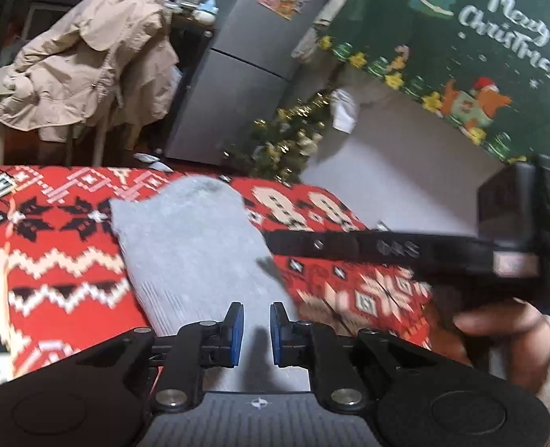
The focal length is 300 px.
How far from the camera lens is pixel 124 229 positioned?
0.751 feet

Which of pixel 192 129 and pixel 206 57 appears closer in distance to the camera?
pixel 206 57

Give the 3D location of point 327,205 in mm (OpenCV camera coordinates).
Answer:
(95, -33, 536)

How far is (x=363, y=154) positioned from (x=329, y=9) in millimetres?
705

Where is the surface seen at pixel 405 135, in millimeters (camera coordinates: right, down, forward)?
(543, -369, 1116)

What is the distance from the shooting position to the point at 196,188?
0.304 m

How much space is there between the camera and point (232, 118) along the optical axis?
1.476 metres

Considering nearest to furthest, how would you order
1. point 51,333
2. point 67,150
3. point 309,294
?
point 51,333 < point 309,294 < point 67,150

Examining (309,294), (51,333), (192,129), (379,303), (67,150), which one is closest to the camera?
(51,333)

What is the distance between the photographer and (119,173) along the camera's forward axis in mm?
315

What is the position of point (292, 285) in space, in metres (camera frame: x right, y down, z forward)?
(0.018, 0.064, 0.305)

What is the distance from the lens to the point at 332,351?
8.2 cm

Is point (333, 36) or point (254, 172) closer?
point (333, 36)

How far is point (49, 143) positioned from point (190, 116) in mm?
722

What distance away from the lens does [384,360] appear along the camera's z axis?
73mm

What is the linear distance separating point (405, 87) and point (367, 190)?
1.611 feet

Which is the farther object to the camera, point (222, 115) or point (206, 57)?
point (222, 115)

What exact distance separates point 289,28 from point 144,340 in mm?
1547

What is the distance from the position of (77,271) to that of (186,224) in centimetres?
10.6

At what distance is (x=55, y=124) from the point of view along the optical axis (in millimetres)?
548

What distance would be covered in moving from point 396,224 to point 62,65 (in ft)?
4.240

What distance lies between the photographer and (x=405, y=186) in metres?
1.133

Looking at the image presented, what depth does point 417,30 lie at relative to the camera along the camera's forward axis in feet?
2.852
